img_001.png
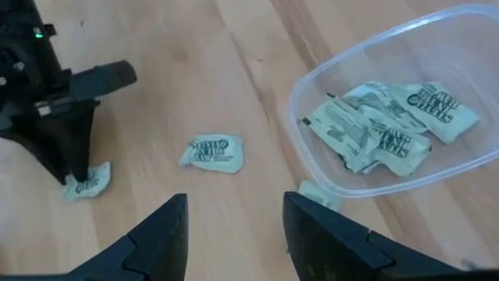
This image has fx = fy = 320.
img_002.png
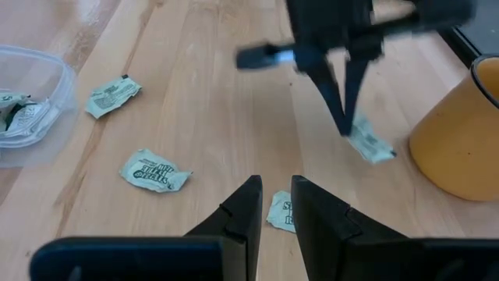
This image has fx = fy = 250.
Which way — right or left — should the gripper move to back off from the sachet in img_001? right
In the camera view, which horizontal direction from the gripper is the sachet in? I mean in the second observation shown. right
